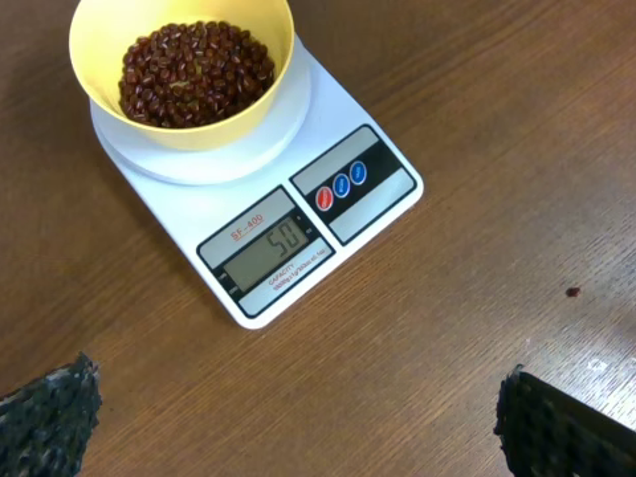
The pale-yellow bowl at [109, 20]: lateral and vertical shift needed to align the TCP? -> left by 11.4 cm, up by 7.7 cm
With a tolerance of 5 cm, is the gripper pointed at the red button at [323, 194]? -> yep
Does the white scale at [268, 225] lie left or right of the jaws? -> left
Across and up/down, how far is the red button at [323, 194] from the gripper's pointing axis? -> right by 1.2 cm, down by 2.4 cm
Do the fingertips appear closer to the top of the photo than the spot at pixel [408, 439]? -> yep
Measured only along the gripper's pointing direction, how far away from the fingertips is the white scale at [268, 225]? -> 17.5 cm
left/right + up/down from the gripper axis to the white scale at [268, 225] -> left by 2.3 cm, down by 3.9 cm
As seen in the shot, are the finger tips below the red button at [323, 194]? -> yep
